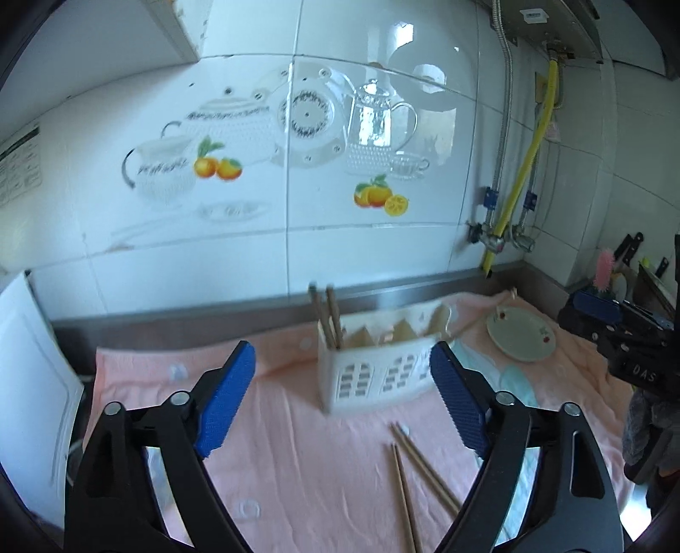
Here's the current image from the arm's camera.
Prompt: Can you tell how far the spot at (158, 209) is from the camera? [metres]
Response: It's roughly 0.279 metres from the lens.

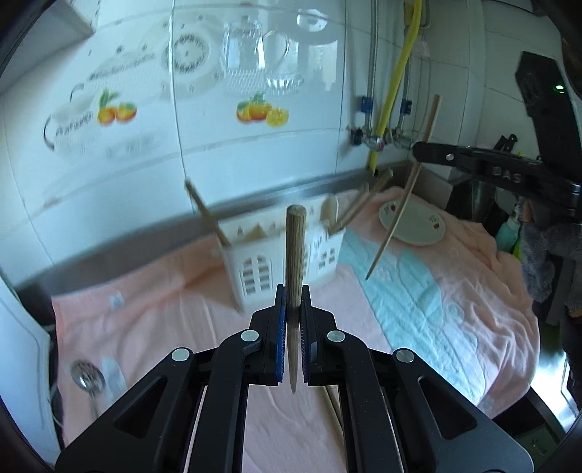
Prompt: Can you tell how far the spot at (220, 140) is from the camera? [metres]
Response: It's roughly 0.334 metres from the lens.

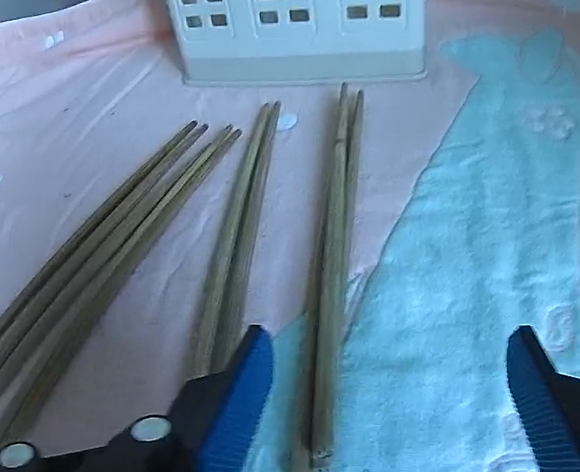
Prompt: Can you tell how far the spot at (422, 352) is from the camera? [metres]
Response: It's roughly 0.181 metres from the lens.

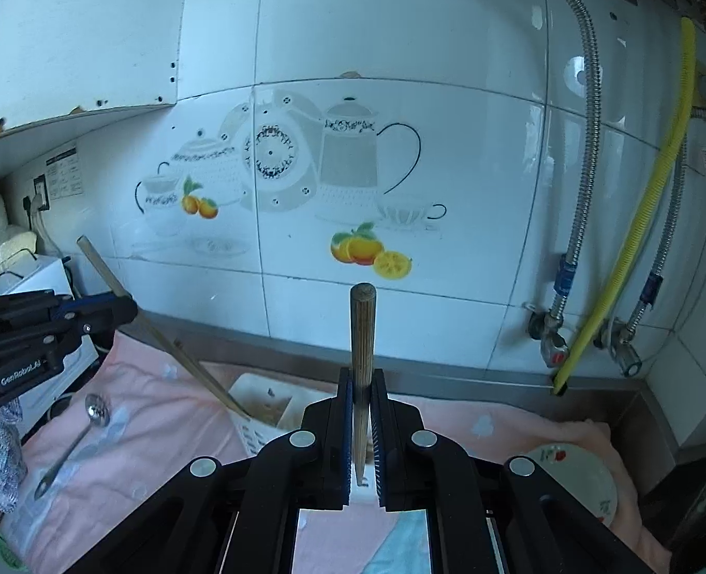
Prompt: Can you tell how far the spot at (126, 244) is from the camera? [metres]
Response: It's roughly 0.461 metres from the lens.

